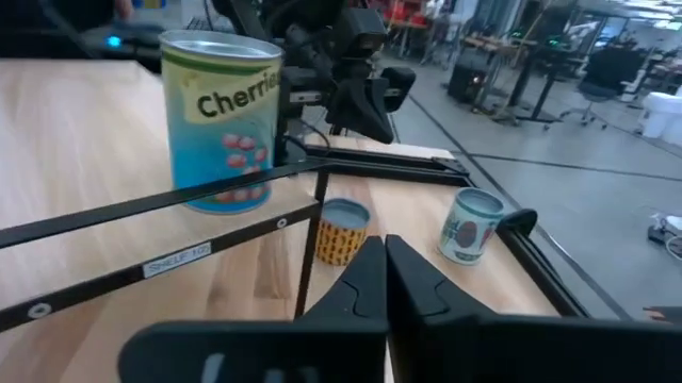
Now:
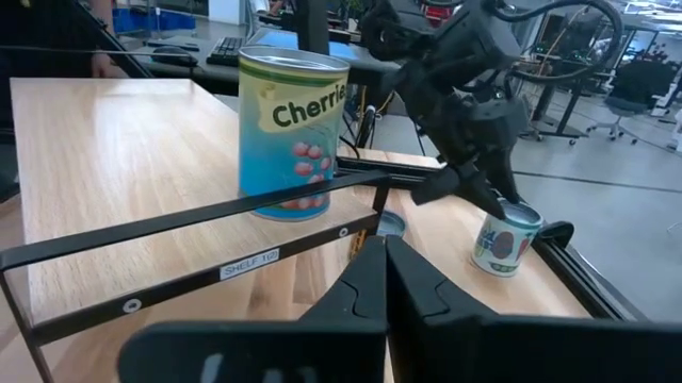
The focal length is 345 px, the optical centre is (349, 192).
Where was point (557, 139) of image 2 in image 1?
[533, 124]
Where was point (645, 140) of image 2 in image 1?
[614, 126]
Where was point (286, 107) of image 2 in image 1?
[210, 97]
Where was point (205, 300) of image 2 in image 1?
[154, 295]
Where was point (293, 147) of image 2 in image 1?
[223, 138]
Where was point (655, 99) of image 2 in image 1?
[624, 85]
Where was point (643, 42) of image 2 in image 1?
[615, 28]
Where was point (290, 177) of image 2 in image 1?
[222, 169]
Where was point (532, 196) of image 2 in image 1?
[506, 180]
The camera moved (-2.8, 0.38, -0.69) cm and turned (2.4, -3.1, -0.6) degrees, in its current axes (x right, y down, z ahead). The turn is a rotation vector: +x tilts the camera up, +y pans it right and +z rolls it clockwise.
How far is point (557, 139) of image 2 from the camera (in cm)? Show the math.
Same point in image 1: (533, 124)
Lens distortion: small
Without the rotation = (533, 124) rotated by (-2.4, 3.1, 0.6) degrees = (557, 139)
Shift in x = 557 - 557 = 0 px, too small to triangulate
Depth by eye ≈ 453.7 cm
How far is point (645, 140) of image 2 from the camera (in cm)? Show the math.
Same point in image 1: (614, 126)
Lens distortion: small
Without the rotation = (614, 126) rotated by (-2.4, 3.1, 0.6) degrees = (644, 141)
Shift in x = 644 - 645 = -1 px, too small to triangulate
Depth by eye ≈ 459.0 cm
